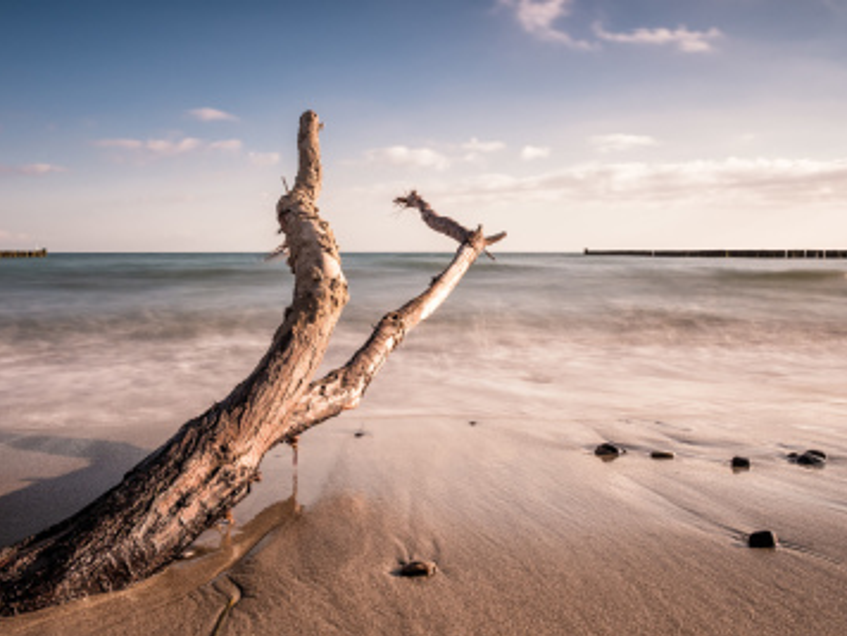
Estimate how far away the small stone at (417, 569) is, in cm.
280.1
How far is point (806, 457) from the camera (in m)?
4.379
